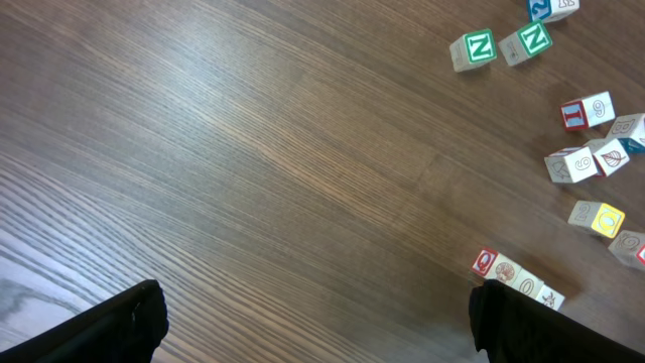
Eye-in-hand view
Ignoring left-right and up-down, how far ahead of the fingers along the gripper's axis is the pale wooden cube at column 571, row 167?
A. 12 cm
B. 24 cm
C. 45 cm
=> B.
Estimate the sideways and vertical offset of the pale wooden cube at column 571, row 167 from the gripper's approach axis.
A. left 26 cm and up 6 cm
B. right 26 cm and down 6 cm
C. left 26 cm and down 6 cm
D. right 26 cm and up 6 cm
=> B.
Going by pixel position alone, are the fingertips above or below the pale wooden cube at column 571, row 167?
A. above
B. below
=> B.
